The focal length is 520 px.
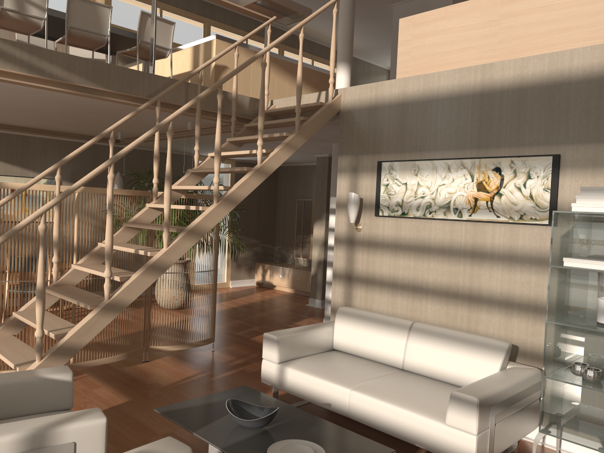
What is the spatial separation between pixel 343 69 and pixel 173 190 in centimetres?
300

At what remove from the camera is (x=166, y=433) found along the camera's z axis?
138 inches

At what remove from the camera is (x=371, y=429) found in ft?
12.2

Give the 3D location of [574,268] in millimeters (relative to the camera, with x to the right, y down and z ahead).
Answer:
(1514, 231, 2904)

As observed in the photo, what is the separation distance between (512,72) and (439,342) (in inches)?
79.3

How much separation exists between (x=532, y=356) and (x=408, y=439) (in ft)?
3.95

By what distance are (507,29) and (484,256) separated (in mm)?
1758

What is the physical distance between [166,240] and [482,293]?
7.78ft

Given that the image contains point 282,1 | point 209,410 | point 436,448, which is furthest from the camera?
point 282,1

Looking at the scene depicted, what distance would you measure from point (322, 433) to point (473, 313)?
5.52 ft

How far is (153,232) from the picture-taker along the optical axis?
501 cm

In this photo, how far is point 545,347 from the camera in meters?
3.01

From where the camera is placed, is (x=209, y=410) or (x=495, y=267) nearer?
(x=209, y=410)

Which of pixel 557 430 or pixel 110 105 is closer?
pixel 557 430

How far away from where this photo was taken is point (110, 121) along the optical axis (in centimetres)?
624

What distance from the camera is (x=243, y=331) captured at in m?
6.45

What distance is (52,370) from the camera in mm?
2909

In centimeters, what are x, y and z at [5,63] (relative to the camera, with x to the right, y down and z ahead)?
(-221, -122, 390)

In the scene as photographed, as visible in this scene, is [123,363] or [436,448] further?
[123,363]

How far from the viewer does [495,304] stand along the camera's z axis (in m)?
3.87

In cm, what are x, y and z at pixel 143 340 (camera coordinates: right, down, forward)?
(-152, 109, 502)

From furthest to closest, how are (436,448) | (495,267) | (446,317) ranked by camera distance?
(446,317) → (495,267) → (436,448)

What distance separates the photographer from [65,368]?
2.96 meters
